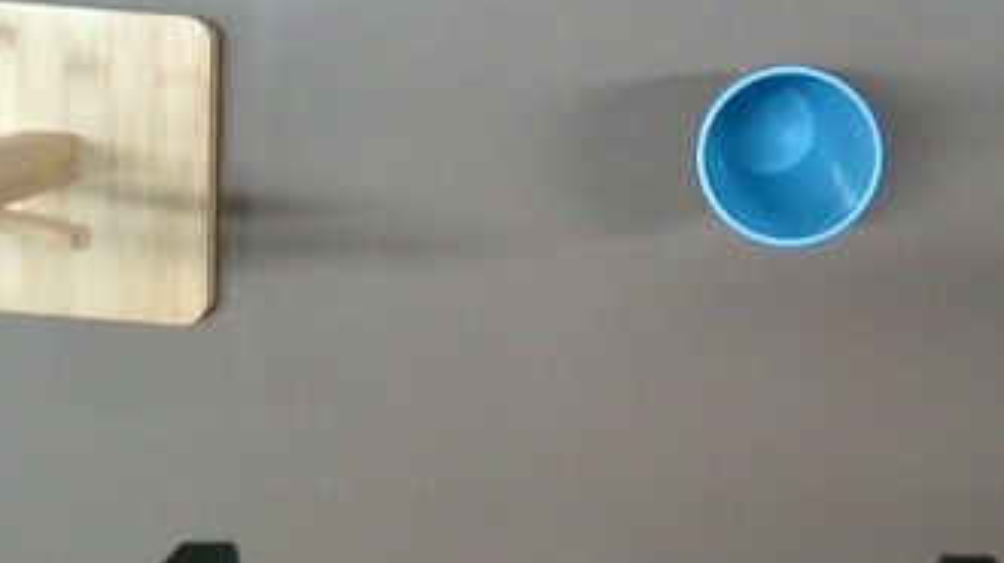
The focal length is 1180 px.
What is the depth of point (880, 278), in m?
0.625
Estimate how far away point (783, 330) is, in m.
0.629
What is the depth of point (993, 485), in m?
0.645
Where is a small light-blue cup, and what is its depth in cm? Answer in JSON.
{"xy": [792, 144], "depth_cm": 60.9}
